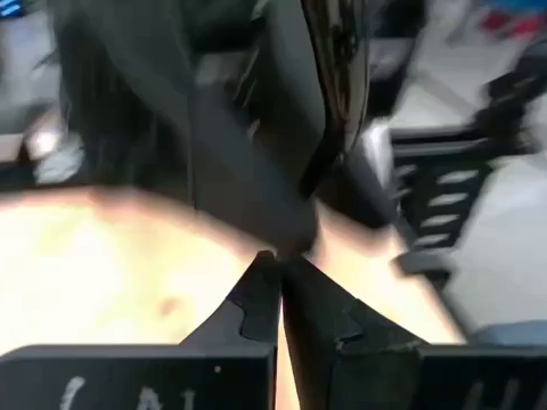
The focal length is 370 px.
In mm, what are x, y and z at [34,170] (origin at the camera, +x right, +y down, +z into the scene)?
(-338, -49, 495)

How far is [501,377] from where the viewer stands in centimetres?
3.7

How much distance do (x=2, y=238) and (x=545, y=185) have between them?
7.842 ft

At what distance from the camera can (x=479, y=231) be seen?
1718 mm

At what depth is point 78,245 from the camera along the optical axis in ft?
1.335

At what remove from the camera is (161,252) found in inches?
15.82

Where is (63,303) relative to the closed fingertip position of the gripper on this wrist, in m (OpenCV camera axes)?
(-0.206, 0.076, 0.231)

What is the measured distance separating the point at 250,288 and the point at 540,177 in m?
2.507

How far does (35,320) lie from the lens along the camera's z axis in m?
0.324

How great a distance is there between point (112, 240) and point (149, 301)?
0.355 ft

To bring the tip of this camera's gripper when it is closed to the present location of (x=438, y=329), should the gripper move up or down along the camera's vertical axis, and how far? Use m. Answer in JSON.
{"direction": "down", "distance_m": 0.091}

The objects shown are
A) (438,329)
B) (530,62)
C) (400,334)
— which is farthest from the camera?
(530,62)

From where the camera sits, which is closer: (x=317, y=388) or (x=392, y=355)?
(x=392, y=355)

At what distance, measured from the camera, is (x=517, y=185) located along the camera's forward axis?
2035 millimetres

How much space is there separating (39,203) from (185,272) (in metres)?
0.246

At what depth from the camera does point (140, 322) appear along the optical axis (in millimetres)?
328

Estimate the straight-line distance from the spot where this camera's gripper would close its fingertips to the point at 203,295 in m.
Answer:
0.266

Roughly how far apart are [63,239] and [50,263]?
0.039 m

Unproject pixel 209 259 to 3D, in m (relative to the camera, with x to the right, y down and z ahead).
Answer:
(-0.071, 0.059, 0.396)

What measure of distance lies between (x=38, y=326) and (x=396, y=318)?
0.329 m

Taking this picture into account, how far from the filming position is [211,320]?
65 millimetres

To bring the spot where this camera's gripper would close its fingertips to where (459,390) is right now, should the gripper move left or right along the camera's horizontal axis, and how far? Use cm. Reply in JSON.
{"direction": "right", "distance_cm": 1.7}

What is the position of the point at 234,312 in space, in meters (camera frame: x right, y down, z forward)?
(-0.007, 0.020, 0.068)

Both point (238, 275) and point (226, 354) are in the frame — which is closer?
point (226, 354)

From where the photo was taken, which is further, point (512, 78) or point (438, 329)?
point (512, 78)

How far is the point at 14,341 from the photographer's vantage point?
30.6cm

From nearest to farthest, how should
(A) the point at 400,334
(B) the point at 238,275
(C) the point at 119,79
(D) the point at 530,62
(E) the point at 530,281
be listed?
(A) the point at 400,334 → (C) the point at 119,79 → (B) the point at 238,275 → (D) the point at 530,62 → (E) the point at 530,281
